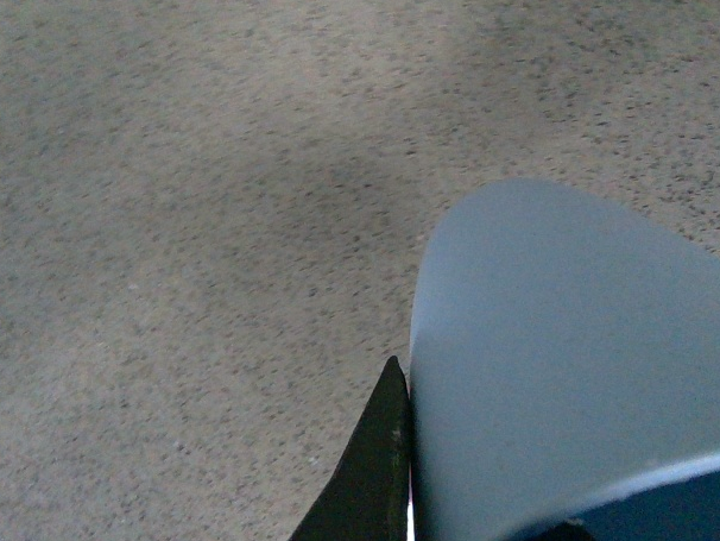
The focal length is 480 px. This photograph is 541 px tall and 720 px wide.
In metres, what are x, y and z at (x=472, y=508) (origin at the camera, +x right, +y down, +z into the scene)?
(0.015, 0.031, 0.062)

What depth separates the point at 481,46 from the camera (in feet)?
0.734

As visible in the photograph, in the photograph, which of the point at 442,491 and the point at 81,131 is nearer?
the point at 442,491

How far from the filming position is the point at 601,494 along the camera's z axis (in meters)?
0.051

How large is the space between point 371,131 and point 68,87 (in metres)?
0.167

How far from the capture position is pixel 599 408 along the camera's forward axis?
58 millimetres

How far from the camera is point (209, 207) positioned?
250 millimetres

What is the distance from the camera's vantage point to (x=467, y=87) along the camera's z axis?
8.90 inches

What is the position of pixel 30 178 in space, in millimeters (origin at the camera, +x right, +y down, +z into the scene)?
(-183, -51, 262)

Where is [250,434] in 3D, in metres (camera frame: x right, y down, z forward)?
(-0.060, 0.089, 0.256)

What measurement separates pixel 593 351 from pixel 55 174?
28.7 cm

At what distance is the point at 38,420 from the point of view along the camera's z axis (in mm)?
273

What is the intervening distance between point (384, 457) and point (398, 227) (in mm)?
175

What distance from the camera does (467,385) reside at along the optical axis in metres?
0.074

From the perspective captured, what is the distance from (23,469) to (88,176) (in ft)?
0.580

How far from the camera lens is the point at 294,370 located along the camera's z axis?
25.0 centimetres

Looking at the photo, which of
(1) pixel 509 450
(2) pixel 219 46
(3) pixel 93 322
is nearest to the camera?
(1) pixel 509 450

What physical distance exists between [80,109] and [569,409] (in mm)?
284

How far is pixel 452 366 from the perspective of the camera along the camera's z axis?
0.080 metres

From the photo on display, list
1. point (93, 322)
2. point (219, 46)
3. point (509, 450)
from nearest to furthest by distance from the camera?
point (509, 450)
point (219, 46)
point (93, 322)

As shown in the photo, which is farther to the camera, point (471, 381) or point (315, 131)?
point (315, 131)

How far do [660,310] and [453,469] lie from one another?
37 millimetres
